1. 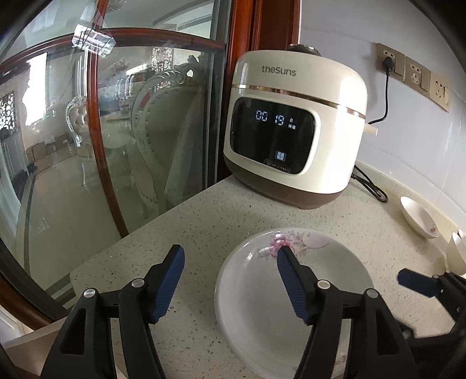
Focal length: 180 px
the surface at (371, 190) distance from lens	13.1 inches
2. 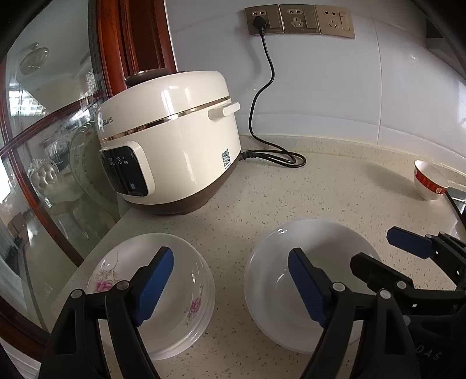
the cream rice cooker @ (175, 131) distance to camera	8.2 inches
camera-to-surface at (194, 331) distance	4.8 inches
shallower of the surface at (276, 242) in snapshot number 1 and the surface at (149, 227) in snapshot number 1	The surface at (276, 242) in snapshot number 1
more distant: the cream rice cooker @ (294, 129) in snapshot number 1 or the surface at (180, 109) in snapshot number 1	The surface at (180, 109) in snapshot number 1
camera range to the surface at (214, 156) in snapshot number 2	10.5 inches
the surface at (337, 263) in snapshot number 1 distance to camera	6.0 inches
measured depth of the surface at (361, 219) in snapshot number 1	9.8 inches
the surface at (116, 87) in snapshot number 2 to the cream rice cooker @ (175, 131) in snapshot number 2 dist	13.1 inches
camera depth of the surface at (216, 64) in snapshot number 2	14.5 inches
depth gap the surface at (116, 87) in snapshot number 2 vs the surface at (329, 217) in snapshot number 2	3.7 inches
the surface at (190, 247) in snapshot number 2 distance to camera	7.3 inches
